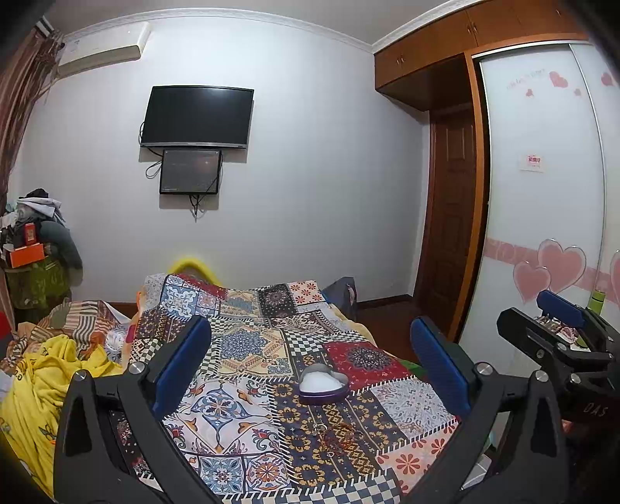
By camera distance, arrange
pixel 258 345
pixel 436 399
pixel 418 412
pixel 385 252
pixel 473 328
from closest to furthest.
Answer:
pixel 418 412
pixel 436 399
pixel 258 345
pixel 473 328
pixel 385 252

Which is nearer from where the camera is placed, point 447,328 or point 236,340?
point 236,340

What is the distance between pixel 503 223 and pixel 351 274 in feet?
4.360

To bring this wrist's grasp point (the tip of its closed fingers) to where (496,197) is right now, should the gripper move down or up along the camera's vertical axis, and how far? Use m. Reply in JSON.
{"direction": "up", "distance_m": 0.311}

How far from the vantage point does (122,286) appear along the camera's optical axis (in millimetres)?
1293

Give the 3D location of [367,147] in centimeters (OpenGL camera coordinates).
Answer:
(48.0, 86.0, -184.3)

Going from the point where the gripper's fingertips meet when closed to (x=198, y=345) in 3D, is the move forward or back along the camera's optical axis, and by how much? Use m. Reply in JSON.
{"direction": "back", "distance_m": 0.036}

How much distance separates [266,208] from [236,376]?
4.353 feet

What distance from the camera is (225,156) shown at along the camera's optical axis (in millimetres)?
1433

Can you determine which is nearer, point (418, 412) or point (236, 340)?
point (418, 412)

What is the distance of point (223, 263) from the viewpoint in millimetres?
1583

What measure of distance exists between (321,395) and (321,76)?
202.5 centimetres

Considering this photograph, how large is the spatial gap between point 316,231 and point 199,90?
1.349 meters

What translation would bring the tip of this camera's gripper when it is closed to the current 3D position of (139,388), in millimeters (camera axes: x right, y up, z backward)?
(-56, -11, 77)

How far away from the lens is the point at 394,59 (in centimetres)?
143.9

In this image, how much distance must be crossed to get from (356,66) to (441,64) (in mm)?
828

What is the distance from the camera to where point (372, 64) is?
1.680m

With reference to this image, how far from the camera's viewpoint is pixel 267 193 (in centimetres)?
160.3

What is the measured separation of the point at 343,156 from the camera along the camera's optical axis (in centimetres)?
176.8

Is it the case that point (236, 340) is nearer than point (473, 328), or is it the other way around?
point (236, 340)

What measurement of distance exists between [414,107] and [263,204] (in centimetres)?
182.2

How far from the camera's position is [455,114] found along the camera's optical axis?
1.647 m

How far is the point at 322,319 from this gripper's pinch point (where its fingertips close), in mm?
779

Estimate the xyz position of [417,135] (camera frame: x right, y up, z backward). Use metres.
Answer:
(1.077, 1.161, -2.039)

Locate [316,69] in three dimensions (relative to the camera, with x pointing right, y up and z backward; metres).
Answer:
(0.041, 1.449, -1.511)

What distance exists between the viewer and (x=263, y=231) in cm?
165.0

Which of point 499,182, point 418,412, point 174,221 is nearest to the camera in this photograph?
point 418,412
